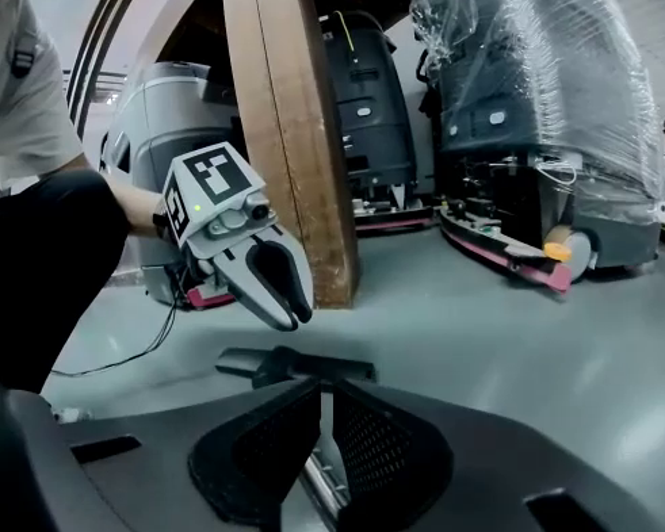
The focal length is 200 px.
Question: From the camera's point of view, is the dark floor nozzle at column 294, row 366 more than 8 inches away? True or false?
Answer: True.

Question: Where along the depth axis is the spot at pixel column 447, row 431, counting from the camera? Use inches.
Answer: It's about 1.9 inches away.

Question: Looking at this photo, what's the depth of the spot at pixel column 400, row 95? Use inches.
Answer: Somewhere near 29.4 inches.

